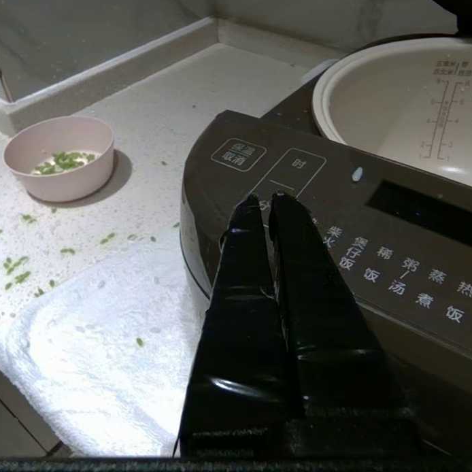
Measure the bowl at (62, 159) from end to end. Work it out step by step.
Real size ≈ 12.3 cm
Edge pixels: (3, 159), (113, 159)
Apparent size = 113 − 3 = 110 px
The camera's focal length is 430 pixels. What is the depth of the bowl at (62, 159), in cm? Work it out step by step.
Distance from the camera = focal length × real size ÷ apparent size = 430 × 12.3 ÷ 110 = 48.1 cm
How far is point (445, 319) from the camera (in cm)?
13.5
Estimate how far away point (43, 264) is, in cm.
41.6
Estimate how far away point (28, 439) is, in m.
0.92
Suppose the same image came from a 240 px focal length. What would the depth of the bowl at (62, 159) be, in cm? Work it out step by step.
Distance from the camera = focal length × real size ÷ apparent size = 240 × 12.3 ÷ 110 = 26.8 cm
